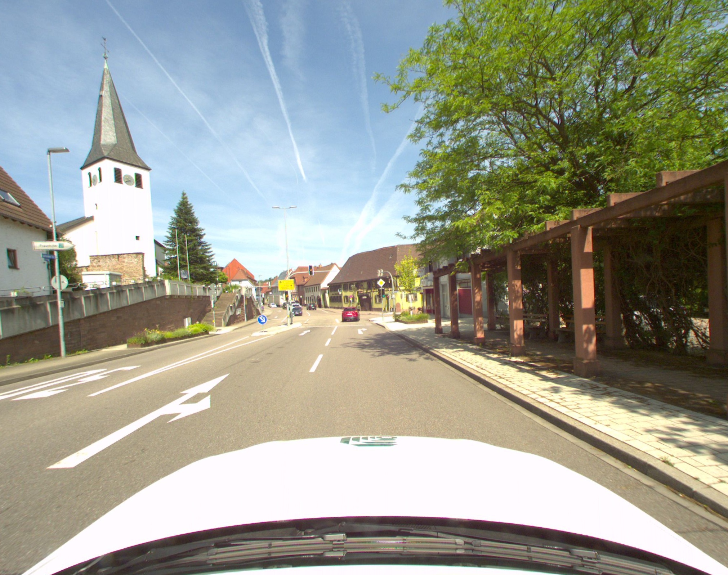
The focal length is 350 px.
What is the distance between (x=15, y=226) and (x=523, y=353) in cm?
2561

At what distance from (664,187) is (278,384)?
6.86 meters

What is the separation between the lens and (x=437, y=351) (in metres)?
10.8

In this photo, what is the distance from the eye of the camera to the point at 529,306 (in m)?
13.3

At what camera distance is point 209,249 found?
54730 mm

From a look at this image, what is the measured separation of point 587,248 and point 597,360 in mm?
3578

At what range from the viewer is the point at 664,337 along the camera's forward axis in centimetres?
814

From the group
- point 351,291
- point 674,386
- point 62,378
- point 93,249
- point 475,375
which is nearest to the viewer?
point 674,386

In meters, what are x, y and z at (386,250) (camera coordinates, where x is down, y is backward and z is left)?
(-7.13, -68.56, -4.30)

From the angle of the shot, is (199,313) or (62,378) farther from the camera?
(199,313)

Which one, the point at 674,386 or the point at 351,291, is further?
the point at 351,291

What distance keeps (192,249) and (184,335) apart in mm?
34497

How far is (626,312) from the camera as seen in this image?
9070 millimetres

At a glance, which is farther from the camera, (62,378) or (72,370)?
(72,370)

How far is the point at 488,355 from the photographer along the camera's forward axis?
923cm

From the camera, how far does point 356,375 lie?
25.2 ft

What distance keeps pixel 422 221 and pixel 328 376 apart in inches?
214

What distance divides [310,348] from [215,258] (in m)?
46.1

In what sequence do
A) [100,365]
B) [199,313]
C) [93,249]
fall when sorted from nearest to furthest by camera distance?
1. [100,365]
2. [199,313]
3. [93,249]

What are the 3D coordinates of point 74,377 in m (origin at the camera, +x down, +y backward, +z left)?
(2.34, -9.08, 7.64)

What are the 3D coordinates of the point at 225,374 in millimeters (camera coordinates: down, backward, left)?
(2017, -8069, 3249)

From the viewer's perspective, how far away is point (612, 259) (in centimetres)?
905

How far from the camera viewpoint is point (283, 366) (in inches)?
359
